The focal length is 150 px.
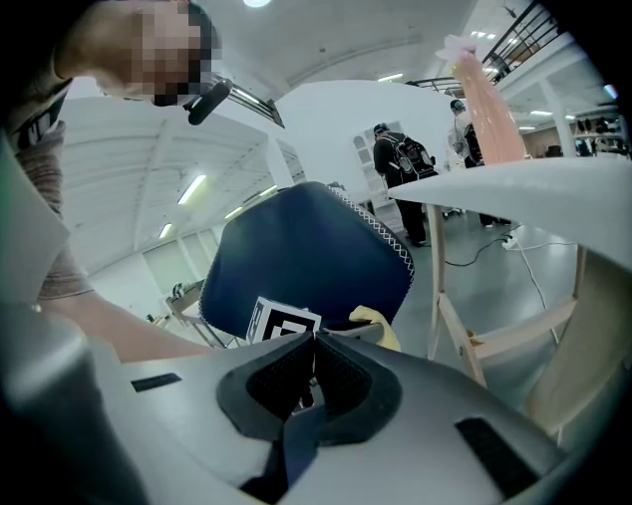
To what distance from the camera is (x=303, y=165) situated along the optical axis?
9.642 feet

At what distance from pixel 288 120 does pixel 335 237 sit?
3810 mm

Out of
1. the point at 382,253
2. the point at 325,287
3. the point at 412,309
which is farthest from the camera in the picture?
the point at 412,309

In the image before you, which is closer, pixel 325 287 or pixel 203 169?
pixel 325 287

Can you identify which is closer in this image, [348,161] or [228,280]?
[228,280]

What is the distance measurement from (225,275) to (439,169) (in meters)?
3.513

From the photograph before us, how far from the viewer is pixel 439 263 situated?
12.00 inches

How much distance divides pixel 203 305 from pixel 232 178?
12.663 feet

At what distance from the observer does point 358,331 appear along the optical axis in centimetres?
21.1

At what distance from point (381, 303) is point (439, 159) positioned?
339.7 centimetres

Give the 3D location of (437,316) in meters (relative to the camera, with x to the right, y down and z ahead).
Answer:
(0.368, 0.192, 0.362)

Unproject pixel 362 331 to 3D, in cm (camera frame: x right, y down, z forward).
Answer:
(7.2, 12.2, 21.1)

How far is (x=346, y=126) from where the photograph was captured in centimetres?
235.9

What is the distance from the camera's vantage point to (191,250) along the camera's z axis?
15.325 ft

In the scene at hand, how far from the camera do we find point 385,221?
235.2 centimetres

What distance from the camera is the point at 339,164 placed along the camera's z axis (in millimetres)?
2662

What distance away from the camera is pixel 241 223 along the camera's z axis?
311mm

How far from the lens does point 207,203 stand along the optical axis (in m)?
3.912

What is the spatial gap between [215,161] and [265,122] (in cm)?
125.7

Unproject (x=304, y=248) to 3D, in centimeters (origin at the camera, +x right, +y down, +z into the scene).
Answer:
(-2.0, -0.7, 26.4)

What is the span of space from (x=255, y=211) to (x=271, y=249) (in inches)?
3.75

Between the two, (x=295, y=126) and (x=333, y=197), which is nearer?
(x=333, y=197)

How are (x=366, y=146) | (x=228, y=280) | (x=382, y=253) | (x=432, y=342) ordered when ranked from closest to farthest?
1. (x=382, y=253)
2. (x=228, y=280)
3. (x=432, y=342)
4. (x=366, y=146)
